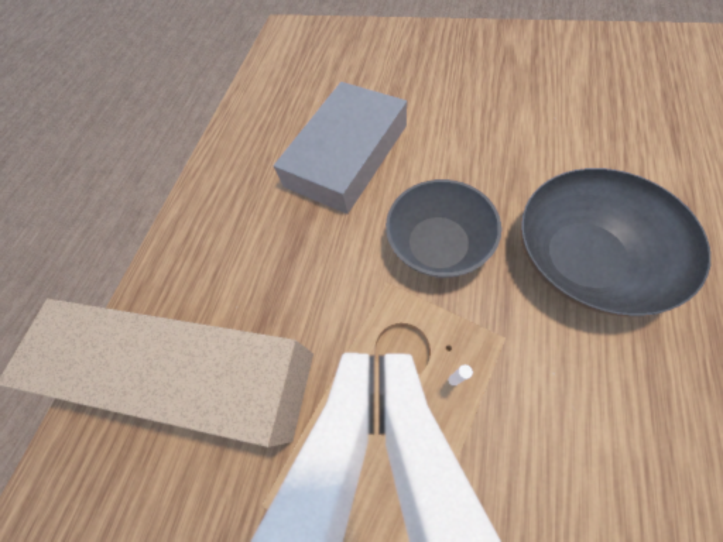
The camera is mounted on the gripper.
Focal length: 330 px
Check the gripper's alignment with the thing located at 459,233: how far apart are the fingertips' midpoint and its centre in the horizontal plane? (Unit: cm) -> About 17.3 cm.
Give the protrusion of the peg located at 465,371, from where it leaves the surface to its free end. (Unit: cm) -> About 5.8 cm.
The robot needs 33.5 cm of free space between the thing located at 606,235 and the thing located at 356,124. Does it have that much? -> No.
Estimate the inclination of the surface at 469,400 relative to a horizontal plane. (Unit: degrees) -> About 0°.
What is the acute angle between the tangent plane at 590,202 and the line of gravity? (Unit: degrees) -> About 55°.
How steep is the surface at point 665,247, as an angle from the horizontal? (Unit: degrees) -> About 40°.
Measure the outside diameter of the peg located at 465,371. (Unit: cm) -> About 0.9 cm.
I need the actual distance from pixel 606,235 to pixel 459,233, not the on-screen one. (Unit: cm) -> About 14.8 cm.
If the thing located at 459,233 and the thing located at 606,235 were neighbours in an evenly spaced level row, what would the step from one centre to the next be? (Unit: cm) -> About 15.0 cm.
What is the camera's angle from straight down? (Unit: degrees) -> About 25°.
